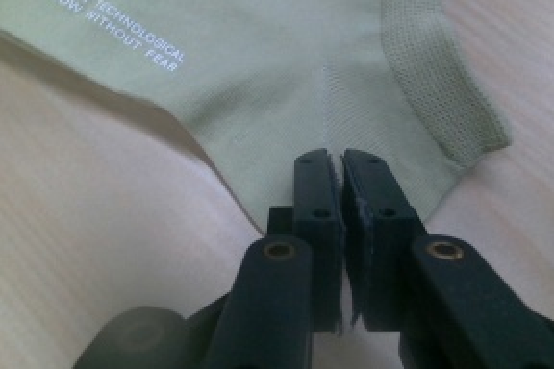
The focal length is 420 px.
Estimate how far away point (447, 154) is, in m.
0.11
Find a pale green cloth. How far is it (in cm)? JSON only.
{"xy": [283, 41], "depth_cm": 12.3}
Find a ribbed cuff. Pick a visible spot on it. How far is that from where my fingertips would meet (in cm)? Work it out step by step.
Where the fingertips would meet: at (332, 185), depth ≈ 11.2 cm
Ribbed cuff: at (460, 118), depth ≈ 11.1 cm
Forward = object depth − fingertip depth = 11.1 − 11.2 = -0.1 cm
Right of the fingertips ≈ 3.4 cm
Down from the fingertips ≈ -1.8 cm
Total distance = √(forward² + right² + down²) = √((-0.1)² + 3.4² + (-1.8)²) = 3.8 cm
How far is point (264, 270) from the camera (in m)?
0.06
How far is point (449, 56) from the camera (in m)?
0.12
